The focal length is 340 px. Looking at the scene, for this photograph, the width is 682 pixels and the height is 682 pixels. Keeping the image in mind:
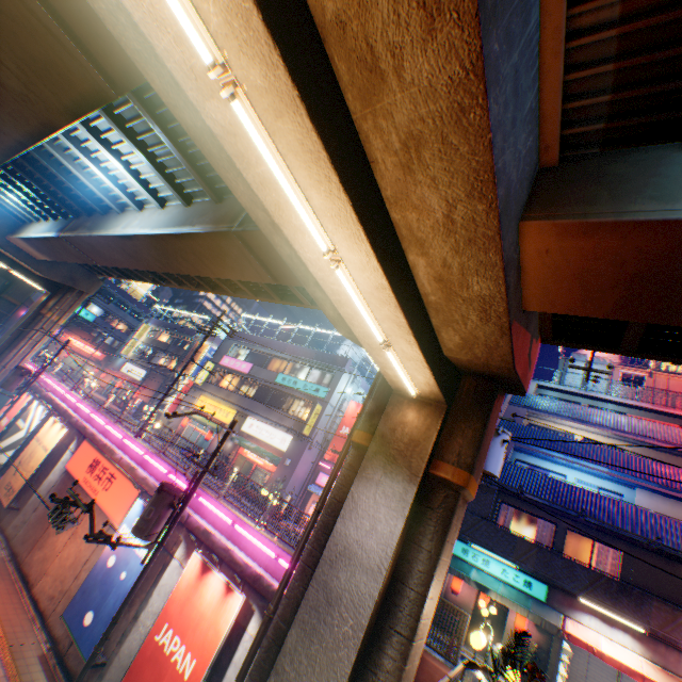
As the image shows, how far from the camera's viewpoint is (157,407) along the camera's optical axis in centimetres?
2008

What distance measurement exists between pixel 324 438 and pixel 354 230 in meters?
24.5

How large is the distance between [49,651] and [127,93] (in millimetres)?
18317

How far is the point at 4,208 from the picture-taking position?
2269 cm

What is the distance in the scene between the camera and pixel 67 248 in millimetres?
18594

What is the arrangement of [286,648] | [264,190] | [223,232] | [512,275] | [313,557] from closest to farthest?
1. [264,190]
2. [512,275]
3. [286,648]
4. [313,557]
5. [223,232]

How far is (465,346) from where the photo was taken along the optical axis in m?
6.97

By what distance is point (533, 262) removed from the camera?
216 inches

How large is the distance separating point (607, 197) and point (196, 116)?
5819 millimetres

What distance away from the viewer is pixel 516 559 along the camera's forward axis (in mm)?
16031

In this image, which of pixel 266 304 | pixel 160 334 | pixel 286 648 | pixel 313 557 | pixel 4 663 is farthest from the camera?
pixel 266 304

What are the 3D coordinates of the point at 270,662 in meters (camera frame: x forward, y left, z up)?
(7.45, 1.55, -7.02)

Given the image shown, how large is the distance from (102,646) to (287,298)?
1313 centimetres

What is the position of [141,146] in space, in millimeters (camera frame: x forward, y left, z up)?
(10016, 5869, 5712)

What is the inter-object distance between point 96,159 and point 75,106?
561cm

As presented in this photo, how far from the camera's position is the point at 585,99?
4.68m

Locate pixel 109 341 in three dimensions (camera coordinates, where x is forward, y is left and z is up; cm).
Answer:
(5931, 4031, -9)

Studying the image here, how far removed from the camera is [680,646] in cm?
1285

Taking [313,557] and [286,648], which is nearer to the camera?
[286,648]

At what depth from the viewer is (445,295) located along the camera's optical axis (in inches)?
229

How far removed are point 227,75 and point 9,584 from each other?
21651 mm

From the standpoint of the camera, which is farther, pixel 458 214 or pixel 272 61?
pixel 458 214

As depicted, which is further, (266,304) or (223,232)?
(266,304)
